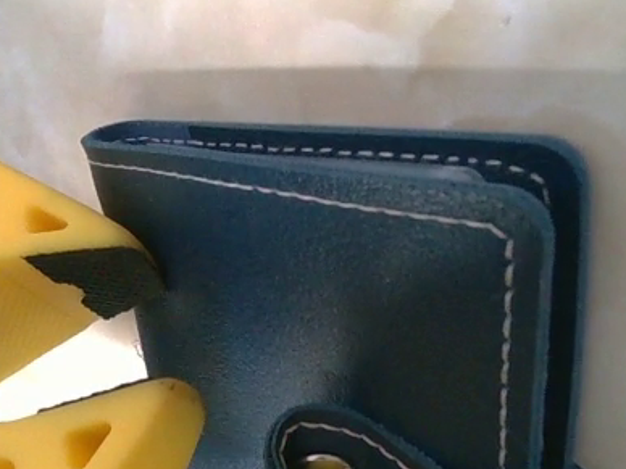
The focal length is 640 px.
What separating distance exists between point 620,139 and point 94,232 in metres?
0.071

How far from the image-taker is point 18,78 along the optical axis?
12.6cm

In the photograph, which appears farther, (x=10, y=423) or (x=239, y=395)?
(x=239, y=395)

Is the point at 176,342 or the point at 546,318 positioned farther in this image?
the point at 176,342

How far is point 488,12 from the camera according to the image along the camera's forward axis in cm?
6.7

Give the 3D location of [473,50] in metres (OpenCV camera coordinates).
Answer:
(0.017, -0.020, 0.069)

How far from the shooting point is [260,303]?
3.50 inches

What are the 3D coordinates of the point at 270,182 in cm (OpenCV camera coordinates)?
(-0.5, -0.6, 7.8)

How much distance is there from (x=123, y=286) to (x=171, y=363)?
1.9cm

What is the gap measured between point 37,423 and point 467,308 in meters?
0.055

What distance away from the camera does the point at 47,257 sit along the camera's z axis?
0.303ft

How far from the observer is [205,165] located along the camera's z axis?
8.5 centimetres

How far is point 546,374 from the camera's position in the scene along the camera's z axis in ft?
0.234

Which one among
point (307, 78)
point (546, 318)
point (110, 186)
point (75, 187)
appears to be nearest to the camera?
point (546, 318)

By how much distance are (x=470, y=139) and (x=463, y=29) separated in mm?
12

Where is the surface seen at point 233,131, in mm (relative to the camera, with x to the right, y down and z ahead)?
(-12, -15, 93)

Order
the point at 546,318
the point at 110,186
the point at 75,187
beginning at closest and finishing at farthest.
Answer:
the point at 546,318
the point at 110,186
the point at 75,187

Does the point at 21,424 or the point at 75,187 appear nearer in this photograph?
the point at 21,424

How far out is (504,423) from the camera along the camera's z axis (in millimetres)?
68

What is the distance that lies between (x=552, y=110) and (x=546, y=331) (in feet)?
0.075

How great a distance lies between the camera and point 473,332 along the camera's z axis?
0.066 m

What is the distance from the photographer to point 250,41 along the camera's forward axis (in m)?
0.087

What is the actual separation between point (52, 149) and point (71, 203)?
0.122 ft
